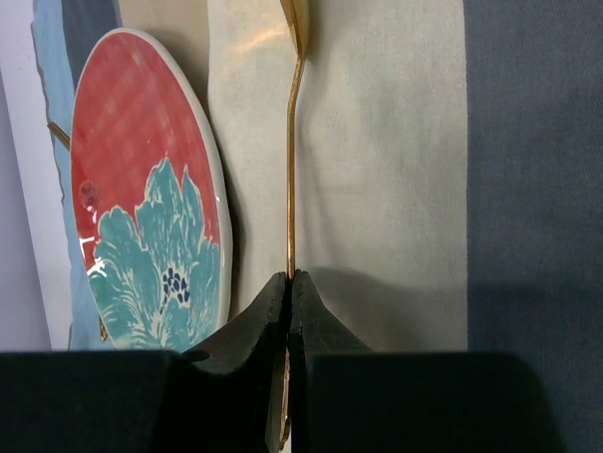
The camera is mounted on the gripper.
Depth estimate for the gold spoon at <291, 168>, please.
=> About 5.7 inches.
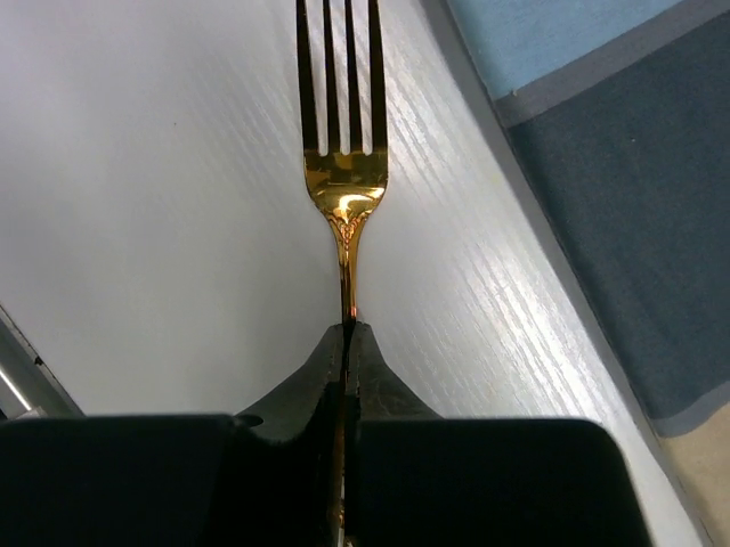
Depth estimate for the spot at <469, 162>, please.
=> About 5.4 inches.
